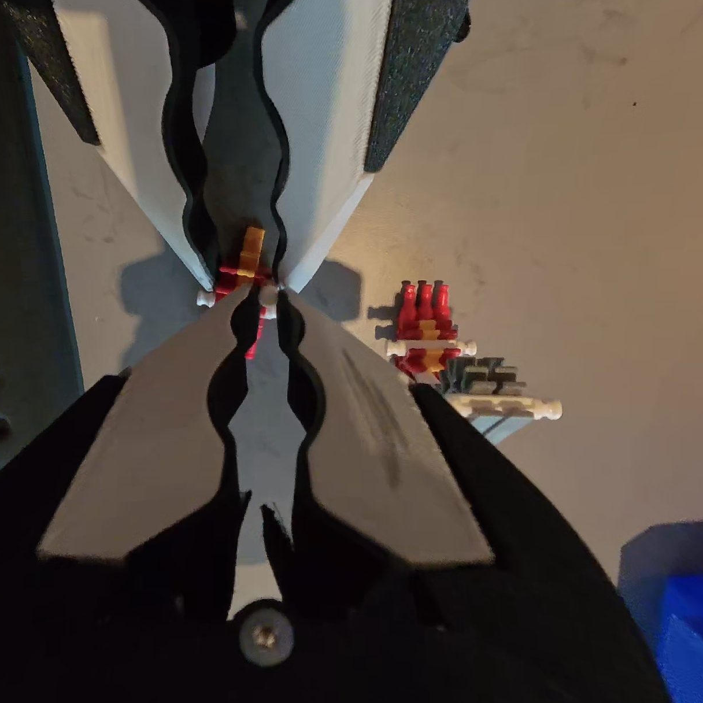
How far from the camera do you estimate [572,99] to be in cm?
18.0

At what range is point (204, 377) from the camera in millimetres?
91

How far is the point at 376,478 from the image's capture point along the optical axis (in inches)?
3.04

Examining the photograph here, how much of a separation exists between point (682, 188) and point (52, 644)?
0.23 m

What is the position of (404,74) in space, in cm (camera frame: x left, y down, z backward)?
(-0.9, -5.6, -9.5)

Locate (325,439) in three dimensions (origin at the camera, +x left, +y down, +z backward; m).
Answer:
(0.006, 0.015, -0.082)

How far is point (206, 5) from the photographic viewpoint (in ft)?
0.43

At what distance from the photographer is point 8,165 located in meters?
0.14

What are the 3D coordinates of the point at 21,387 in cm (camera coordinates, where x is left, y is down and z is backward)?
(12.8, 1.4, -15.9)

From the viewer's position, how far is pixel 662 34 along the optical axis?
0.586 feet

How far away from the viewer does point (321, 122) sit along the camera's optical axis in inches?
4.07

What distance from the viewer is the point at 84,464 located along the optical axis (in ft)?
0.23

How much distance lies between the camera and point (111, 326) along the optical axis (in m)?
0.18
